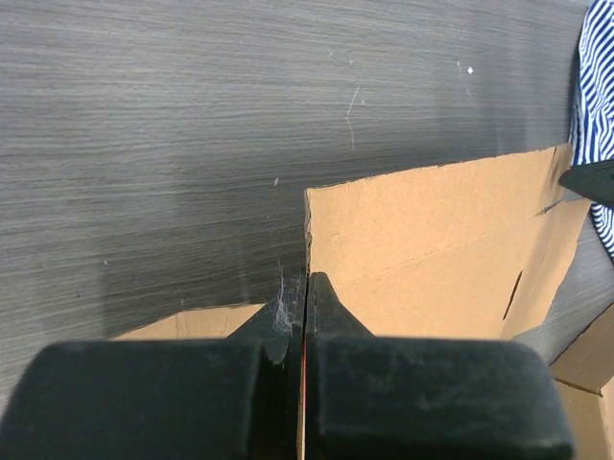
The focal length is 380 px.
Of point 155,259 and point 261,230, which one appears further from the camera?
point 261,230

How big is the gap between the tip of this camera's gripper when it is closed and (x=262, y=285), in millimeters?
145

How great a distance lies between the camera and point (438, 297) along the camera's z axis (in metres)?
0.302

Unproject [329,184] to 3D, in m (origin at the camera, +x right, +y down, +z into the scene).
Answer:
(0.019, -0.040, 0.315)

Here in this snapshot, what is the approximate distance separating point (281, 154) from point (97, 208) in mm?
134

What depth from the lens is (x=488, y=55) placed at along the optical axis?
1.352 ft

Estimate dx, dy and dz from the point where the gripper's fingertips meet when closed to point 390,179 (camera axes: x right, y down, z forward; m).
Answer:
(0.053, -0.048, 0.077)

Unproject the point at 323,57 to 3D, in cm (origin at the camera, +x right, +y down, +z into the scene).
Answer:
(1.4, -14.4, 30.9)

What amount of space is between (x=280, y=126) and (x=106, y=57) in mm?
124

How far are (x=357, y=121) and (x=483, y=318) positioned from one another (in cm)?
21.7

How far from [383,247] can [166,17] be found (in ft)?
0.692

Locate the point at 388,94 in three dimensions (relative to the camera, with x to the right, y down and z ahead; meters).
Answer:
(0.074, -0.126, 0.344)

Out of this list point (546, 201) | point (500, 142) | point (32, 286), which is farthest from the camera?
point (500, 142)

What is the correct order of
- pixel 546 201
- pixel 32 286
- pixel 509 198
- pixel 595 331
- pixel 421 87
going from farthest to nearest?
pixel 595 331
pixel 421 87
pixel 546 201
pixel 509 198
pixel 32 286

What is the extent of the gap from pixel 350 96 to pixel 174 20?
14.9 centimetres

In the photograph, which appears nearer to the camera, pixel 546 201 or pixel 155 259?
pixel 155 259

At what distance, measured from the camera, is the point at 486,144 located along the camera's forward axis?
0.415m

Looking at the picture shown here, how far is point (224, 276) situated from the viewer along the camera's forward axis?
274mm

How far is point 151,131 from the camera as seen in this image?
247 mm

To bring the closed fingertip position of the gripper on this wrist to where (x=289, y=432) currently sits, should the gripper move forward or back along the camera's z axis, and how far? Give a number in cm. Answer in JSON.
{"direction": "back", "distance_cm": 8.0}

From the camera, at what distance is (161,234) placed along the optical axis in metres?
0.252

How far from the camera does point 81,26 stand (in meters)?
0.225

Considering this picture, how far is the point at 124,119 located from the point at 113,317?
128 millimetres

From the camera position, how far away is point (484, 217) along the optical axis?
29.1 centimetres

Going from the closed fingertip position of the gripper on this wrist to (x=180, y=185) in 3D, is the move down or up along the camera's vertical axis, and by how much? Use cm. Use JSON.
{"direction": "up", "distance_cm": 4.9}

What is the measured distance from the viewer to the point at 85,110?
228mm
